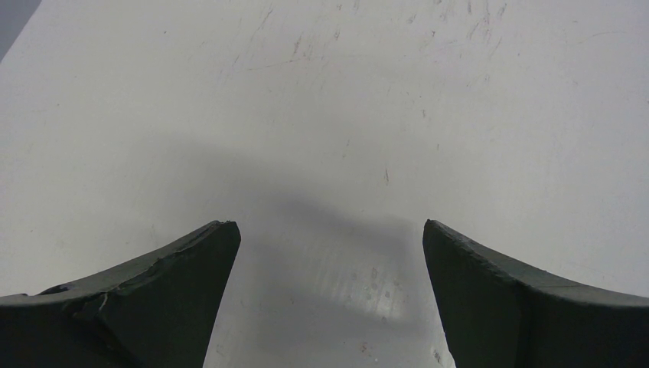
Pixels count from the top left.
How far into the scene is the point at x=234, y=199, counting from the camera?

19.0 centimetres

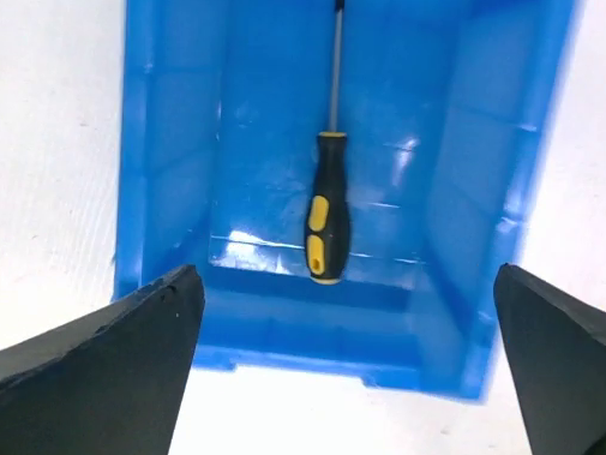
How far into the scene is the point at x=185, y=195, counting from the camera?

24.7 centimetres

